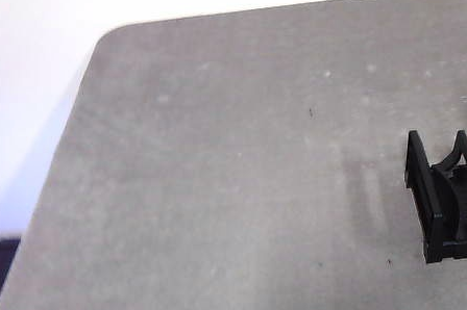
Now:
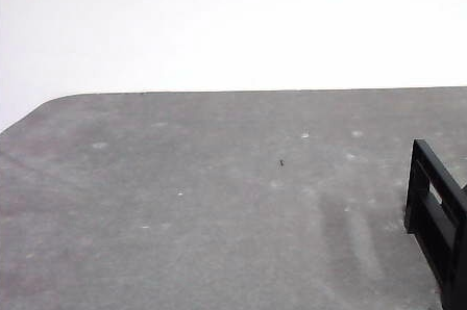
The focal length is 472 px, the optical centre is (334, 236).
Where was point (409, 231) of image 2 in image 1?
[407, 187]
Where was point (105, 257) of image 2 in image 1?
[204, 219]
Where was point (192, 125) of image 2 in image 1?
[231, 65]
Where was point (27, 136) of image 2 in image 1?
[102, 89]
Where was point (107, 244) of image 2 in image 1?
[202, 208]
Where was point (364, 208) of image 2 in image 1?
[376, 164]
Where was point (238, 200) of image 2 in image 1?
[282, 158]
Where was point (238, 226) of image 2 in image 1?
[286, 186]
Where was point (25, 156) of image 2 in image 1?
[111, 115]
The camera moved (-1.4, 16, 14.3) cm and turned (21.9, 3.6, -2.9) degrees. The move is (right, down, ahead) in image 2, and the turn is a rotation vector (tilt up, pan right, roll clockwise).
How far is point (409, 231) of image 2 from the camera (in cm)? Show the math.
Match in image 1: (407, 187)
Lens distortion: small
With the camera's turn undone = (407, 187) rotated by (-21.9, -3.6, 2.9) degrees = (376, 374)
Parallax in y = 374 − 231 = 143 px
Pixels from centre = 374 − 236 = 138 px
Depth = (focal length × move down − pixels from centre × move ahead) / parallax = (472 × 16 − 138 × 14.3) / 143 = (7552 − 1973.4) / 143 = 5578.6 / 143 = 39.0 cm
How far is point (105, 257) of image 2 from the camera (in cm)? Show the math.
Match in image 1: (204, 219)
Lens distortion: small
With the camera's turn undone = (204, 219) rotated by (-21.9, -3.6, 2.9) degrees = (159, 400)
Parallax in y = 400 − 257 = 143 px
Pixels from centre = 400 − 236 = 164 px
Depth = (focal length × move down − pixels from centre × move ahead) / parallax = (472 × 16 − 164 × 14.3) / 143 = (7552 − 2345.2) / 143 = 5206.8 / 143 = 36.4 cm
